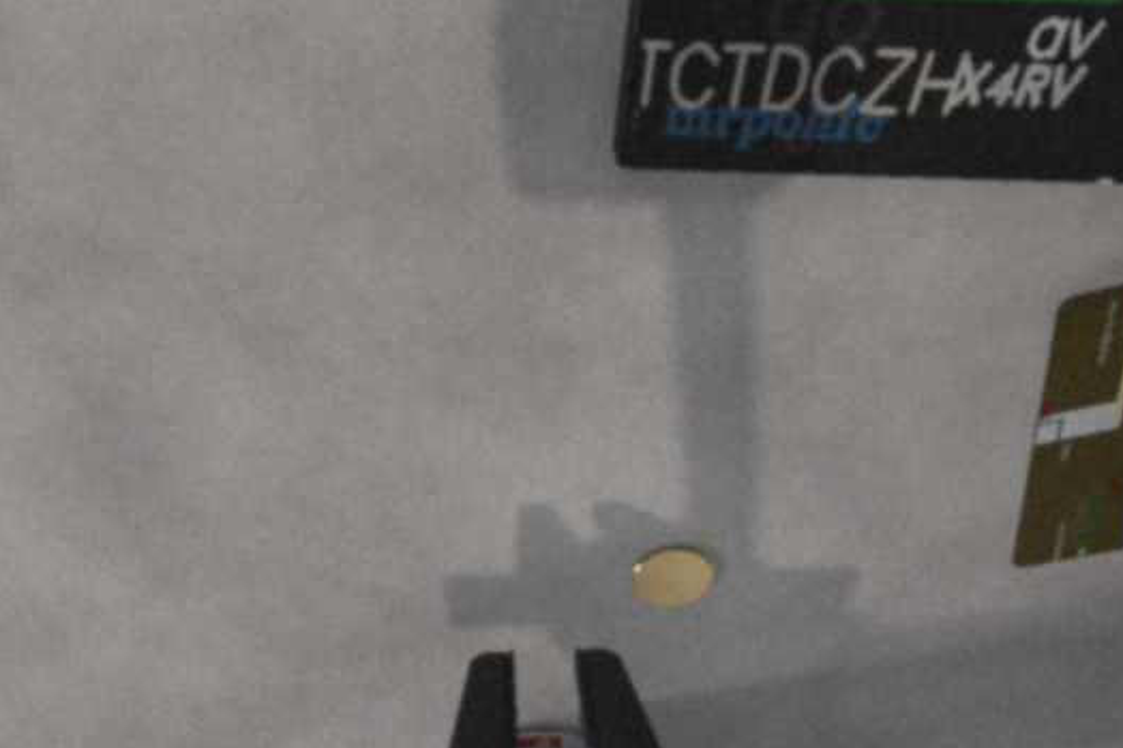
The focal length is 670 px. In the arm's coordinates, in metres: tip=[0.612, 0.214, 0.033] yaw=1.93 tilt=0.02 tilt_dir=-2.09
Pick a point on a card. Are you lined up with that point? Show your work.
Card: pixel (1106, 427)
Spot straight below the gripper: (529, 462)
Error right in the picture ≈ 0.140 m
Error up in the picture ≈ 0.008 m
Picture right, in the arm's axes = (cos(yaw), sin(yaw)) = (cos(1.93), sin(1.93)) = (-0.352, 0.936)
Picture up, in the arm's axes = (-sin(yaw), cos(yaw)) = (-0.936, -0.352)
Move = error right × picture right + error up × picture up = 0.140 × (-0.352, 0.936) + 0.008 × (-0.936, -0.352) = (-0.057, 0.128) m
New position = tip + move = (0.612, 0.214) + (-0.057, 0.128) = (0.555, 0.342) m
Distance to move = √((-0.057)² + 0.128²) = 0.140 m
Lined up (within 0.02 m)? 0.140 ≥ 0.02, so no
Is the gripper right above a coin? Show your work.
Coin: pixel (671, 575)
Spot straight below the gripper: (529, 462)
Error right in the picture ≈ 0.040 m
Error up in the picture ≈ -0.039 m
Picture right, in the arm's axes = (cos(yaw), sin(yaw)) = (cos(1.93), sin(1.93)) = (-0.352, 0.936)
Picture up, in the arm's axes = (-sin(yaw), cos(yaw)) = (-0.936, -0.352)
Move = error right × picture right + error up × picture up = 0.040 × (-0.352, 0.936) + (-0.039) × (-0.936, -0.352) = (0.022, 0.051) m
New position = tip + move = (0.612, 0.214) + (0.022, 0.051) = (0.634, 0.265) m
Distance to move = √(0.022² + 0.051²) = 0.056 m
Lined up (within 0.02 m)? 0.056 ≥ 0.02, so no
